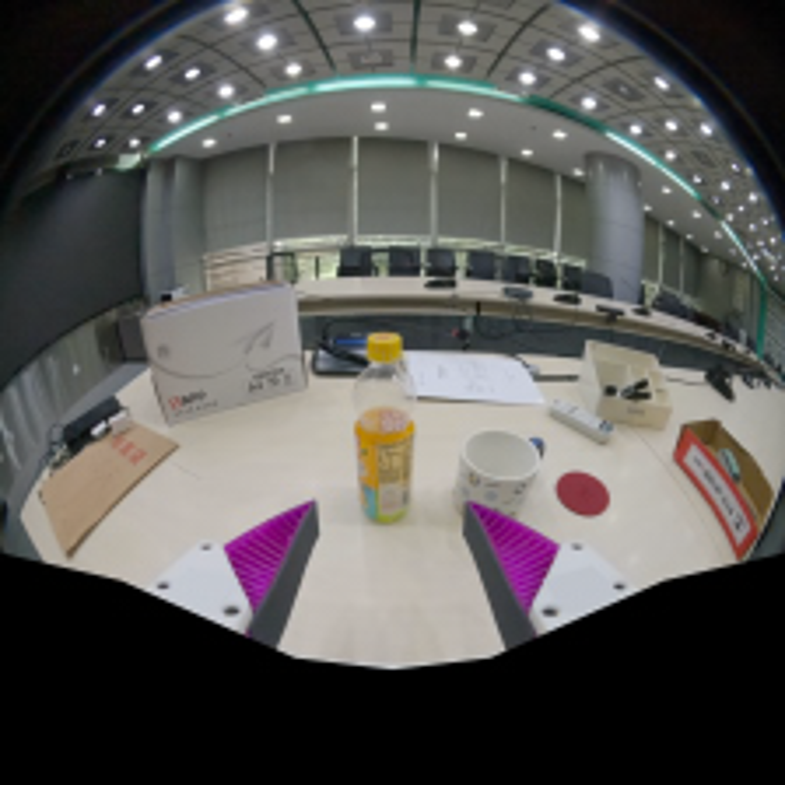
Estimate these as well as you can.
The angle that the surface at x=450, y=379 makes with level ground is 2 deg.
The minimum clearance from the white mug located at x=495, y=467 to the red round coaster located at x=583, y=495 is 6 cm.
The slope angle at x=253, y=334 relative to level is 88 deg.
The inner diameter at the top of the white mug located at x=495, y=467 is 9 cm.
